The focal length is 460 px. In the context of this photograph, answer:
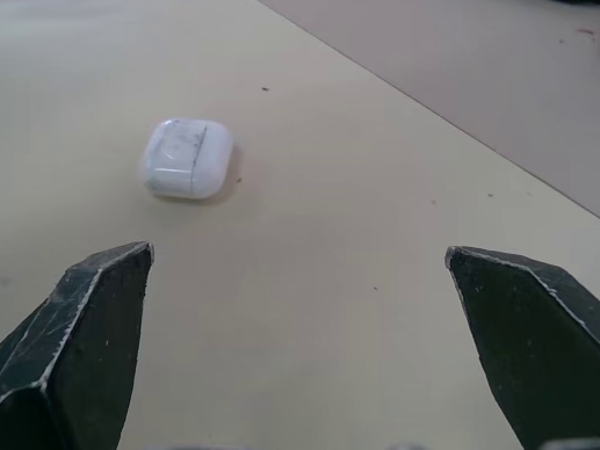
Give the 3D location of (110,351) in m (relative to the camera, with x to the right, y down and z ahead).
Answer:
(-0.031, 0.021, 0.073)

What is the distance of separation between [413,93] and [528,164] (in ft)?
0.28

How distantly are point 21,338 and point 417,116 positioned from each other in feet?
0.87

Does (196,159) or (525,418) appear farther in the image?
(196,159)

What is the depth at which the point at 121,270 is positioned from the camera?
8.2 cm

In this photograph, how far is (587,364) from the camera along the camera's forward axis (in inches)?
2.55

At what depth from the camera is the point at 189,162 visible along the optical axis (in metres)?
0.21

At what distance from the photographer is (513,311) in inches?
3.20

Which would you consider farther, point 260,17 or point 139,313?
point 260,17

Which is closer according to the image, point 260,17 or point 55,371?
point 55,371

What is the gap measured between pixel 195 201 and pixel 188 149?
27 mm

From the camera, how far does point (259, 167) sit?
0.23m

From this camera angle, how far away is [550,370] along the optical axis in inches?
2.83

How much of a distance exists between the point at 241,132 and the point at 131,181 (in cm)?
6.7

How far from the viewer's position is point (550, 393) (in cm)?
7.2

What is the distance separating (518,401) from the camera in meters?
0.08

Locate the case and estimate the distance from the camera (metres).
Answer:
[187, 158], 0.210 metres

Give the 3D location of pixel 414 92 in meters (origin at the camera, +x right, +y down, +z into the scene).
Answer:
(0.079, -0.090, 0.307)
